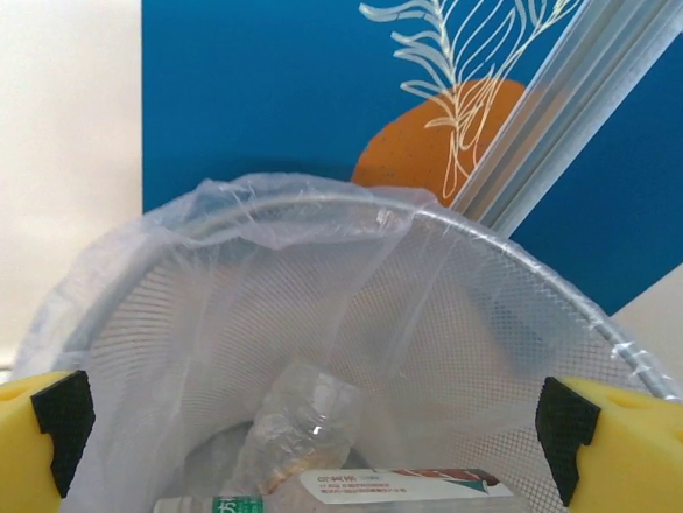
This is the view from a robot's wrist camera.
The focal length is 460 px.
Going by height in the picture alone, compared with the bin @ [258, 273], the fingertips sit lower.
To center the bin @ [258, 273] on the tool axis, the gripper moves 30 mm left and 58 mm down.
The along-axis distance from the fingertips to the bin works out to 142 mm.
